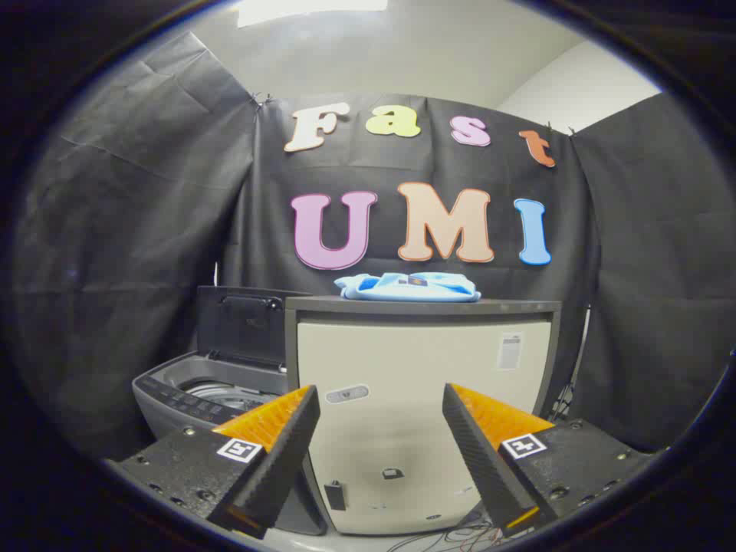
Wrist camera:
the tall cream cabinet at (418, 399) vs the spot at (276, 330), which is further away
The spot at (276, 330)

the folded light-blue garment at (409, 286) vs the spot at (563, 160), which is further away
The spot at (563, 160)

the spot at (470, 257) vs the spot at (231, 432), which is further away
The spot at (470, 257)

